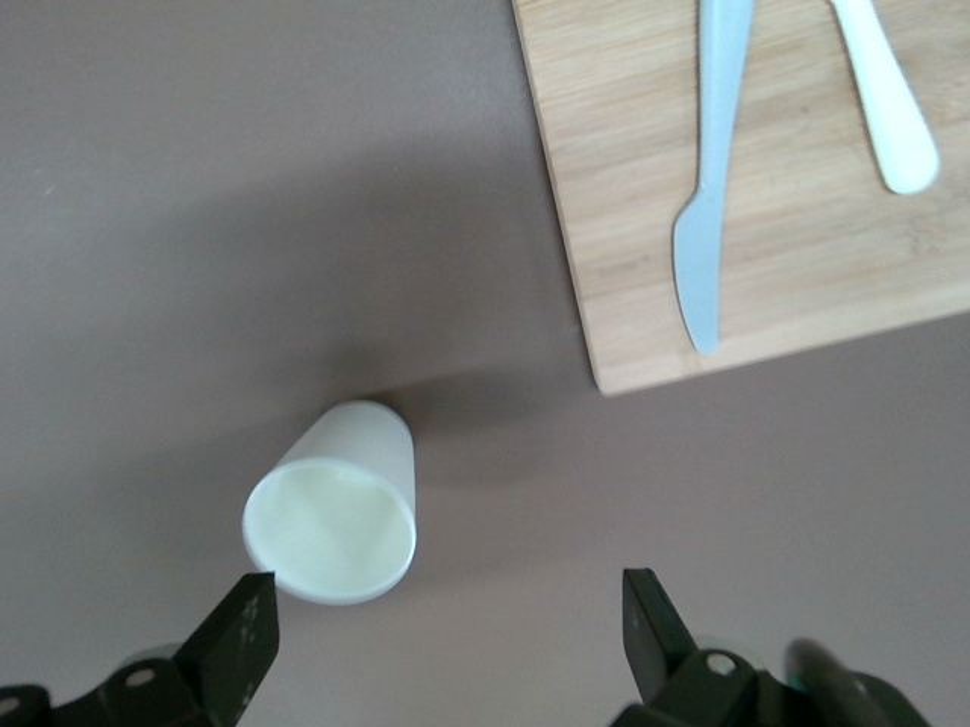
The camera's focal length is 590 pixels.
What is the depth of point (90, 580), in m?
0.367
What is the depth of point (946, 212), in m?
0.278
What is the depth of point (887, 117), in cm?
26.1
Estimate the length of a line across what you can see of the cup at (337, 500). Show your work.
Actual size ~ 7.6 cm
Edge pixels: (289, 452), (407, 569)
Size in the image = sqrt((407 - 289)**2 + (569 - 452)**2) = 166 px
